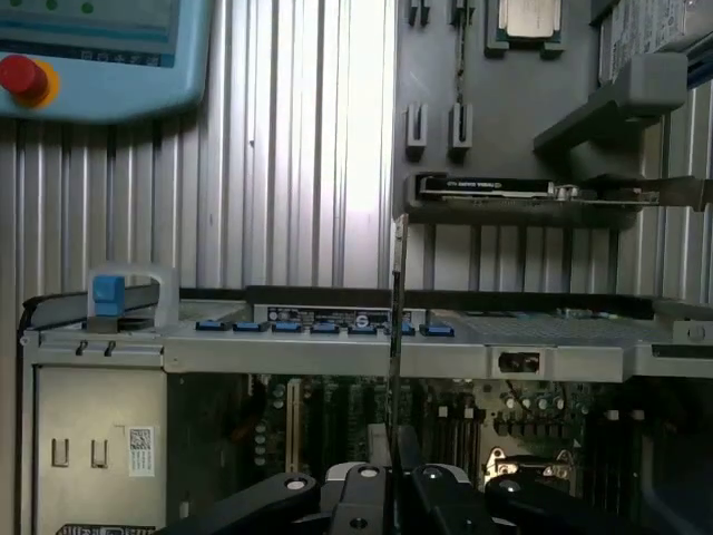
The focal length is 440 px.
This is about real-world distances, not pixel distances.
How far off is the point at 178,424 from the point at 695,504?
35.4 centimetres

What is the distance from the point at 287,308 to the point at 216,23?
25.4 cm

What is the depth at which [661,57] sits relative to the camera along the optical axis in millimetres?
231

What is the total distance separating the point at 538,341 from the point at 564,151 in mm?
206

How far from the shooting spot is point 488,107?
36.8cm

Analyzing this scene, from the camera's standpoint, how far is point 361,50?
378mm

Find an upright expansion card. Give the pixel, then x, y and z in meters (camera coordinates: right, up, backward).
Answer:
[523,188], at (0.114, 0.057, -0.298)

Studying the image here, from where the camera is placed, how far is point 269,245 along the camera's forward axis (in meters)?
0.382

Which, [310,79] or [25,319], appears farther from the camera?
[310,79]

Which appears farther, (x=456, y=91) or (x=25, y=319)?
(x=456, y=91)

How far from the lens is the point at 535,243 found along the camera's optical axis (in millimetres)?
383

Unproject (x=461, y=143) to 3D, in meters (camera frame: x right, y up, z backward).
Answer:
(0.085, 0.103, -0.349)

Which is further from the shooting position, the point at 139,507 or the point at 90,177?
the point at 90,177

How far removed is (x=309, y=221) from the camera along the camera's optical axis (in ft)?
1.252

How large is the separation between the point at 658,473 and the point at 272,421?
0.316 m

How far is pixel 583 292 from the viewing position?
15.01 inches

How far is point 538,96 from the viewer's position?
1.206ft

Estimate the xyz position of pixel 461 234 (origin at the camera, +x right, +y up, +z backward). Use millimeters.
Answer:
(93, 33, -383)

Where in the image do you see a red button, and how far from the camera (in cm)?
(23,75), 32.3 cm

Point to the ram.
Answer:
(396, 333)
